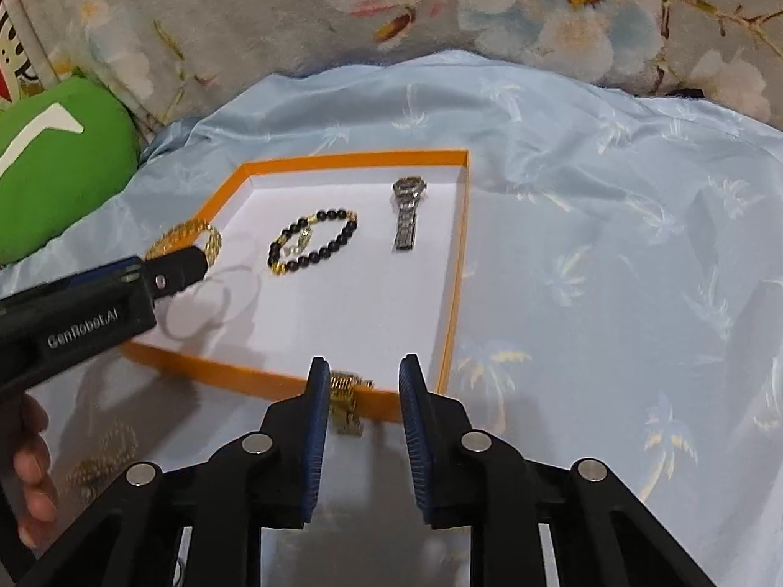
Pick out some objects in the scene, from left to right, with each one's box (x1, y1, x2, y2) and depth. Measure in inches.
1. white orange tray: [124, 150, 469, 420]; 9.1 in
2. beaded bracelet: [268, 209, 357, 275]; 10.3 in
3. silver watch: [393, 176, 427, 251]; 11.2 in

